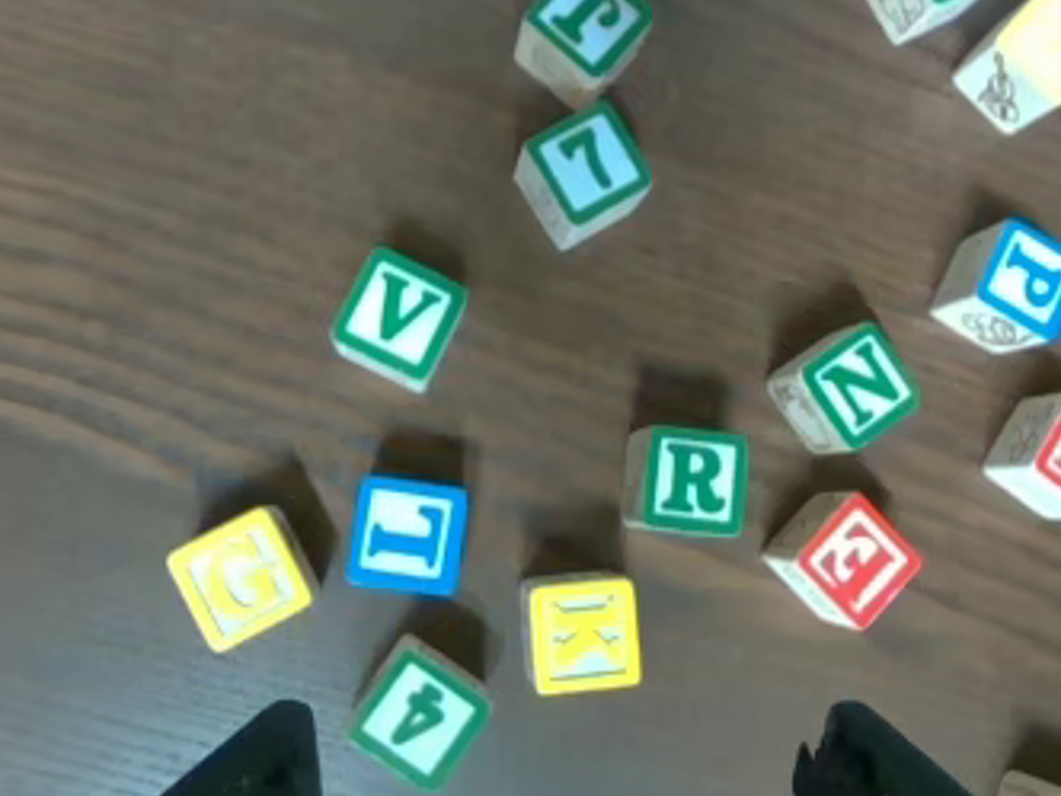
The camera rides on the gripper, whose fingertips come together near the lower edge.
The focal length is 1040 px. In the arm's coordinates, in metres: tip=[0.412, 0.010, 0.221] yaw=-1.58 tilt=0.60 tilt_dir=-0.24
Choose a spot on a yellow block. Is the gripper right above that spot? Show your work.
Yellow block: pixel (241, 570)
Going straight down, the gripper lands at: (435, 601)
Error right in the image ≈ -0.054 m
Error up in the image ≈ 0.010 m
Image right, in the arm's axes = (cos(yaw), sin(yaw)) = (cos(-1.58), sin(-1.58)) = (-0.009, -1.000)
Image up, in the arm's axes = (-sin(yaw), cos(yaw)) = (1.000, -0.009)
Move = error right × image right + error up × image up = -0.054 × (-0.009, -1.000) + 0.010 × (1.000, -0.009) = (0.010, 0.054) m
Goal = tip + move = (0.412, 0.010) + (0.010, 0.054) = (0.422, 0.064) m
Length of the move = √(0.010² + 0.054²) = 0.055 m
Lined up (within 0.02 m)? 0.055 ≥ 0.02, so no
